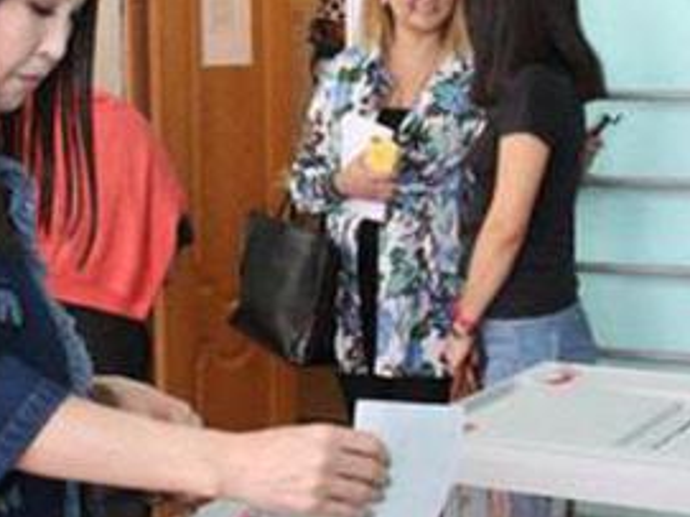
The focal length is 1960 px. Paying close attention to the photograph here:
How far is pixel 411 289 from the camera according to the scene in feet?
12.0

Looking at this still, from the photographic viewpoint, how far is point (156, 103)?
186 inches

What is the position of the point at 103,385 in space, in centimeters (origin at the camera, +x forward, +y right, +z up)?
(180, -22, -12)

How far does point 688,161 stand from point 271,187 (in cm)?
178

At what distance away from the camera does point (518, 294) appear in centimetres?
334

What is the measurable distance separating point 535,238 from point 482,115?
35 centimetres

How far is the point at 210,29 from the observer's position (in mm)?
4957

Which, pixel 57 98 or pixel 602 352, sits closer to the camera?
pixel 57 98

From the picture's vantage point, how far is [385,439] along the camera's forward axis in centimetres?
136

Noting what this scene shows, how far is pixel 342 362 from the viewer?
3.77 m

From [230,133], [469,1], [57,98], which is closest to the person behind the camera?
[57,98]

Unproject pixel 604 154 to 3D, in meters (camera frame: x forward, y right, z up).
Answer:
(3.81, 0.50, 0.20)

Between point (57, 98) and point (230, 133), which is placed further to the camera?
point (230, 133)

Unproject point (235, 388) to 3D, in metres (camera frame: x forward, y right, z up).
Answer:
(5.18, -0.29, -0.34)

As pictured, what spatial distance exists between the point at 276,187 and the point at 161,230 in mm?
1611

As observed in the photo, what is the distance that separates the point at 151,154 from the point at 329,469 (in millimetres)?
2390

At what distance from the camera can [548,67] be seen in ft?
10.8

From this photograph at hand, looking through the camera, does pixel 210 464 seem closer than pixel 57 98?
Yes

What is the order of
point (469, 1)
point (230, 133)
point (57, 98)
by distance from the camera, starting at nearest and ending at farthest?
point (57, 98)
point (469, 1)
point (230, 133)

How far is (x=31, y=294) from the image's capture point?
5.24ft

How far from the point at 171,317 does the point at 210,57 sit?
668mm

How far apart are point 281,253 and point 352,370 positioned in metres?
0.27

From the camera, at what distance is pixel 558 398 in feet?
7.77
